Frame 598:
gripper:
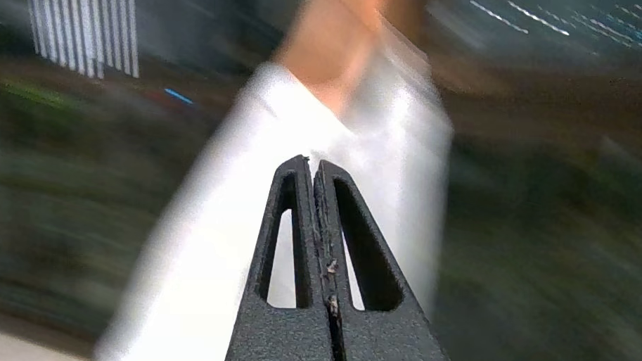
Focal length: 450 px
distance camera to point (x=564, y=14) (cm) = 72.4
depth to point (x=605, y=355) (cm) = 91.1
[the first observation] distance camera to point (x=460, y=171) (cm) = 83.8
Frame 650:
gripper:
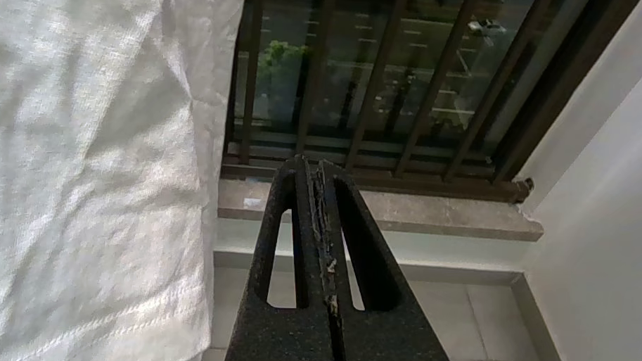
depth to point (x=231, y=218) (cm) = 106.7
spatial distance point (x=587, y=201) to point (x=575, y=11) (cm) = 42.1
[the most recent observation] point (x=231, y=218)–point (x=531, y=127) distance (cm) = 71.7
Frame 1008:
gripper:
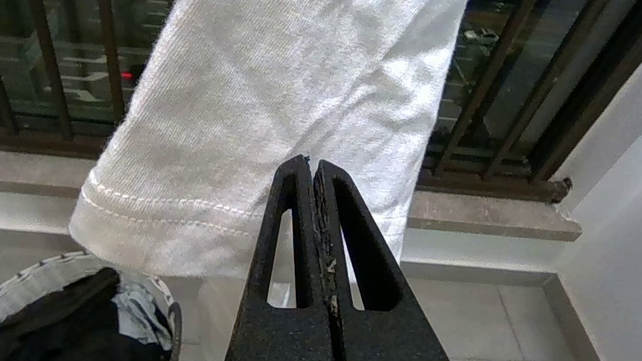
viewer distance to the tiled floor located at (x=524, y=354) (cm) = 120.8
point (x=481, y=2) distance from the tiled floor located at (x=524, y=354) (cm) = 86.8
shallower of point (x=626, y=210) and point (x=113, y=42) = point (x=113, y=42)
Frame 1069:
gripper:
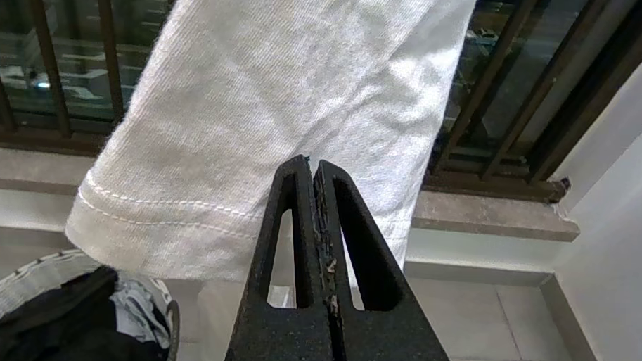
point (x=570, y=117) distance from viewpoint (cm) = 109.6
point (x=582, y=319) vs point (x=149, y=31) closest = point (x=149, y=31)
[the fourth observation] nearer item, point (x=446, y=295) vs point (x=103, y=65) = point (x=103, y=65)
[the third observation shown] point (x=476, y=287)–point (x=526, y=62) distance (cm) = 64.1
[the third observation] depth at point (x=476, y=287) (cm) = 132.7
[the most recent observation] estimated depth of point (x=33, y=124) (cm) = 98.2
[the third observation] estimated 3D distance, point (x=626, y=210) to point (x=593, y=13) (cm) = 47.0
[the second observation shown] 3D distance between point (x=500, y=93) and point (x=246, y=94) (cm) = 57.5
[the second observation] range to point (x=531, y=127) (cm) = 107.8
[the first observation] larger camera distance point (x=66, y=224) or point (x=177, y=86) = point (x=66, y=224)
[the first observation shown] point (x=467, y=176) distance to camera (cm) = 83.8
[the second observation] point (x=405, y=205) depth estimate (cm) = 114.1
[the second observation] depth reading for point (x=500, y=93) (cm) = 107.3
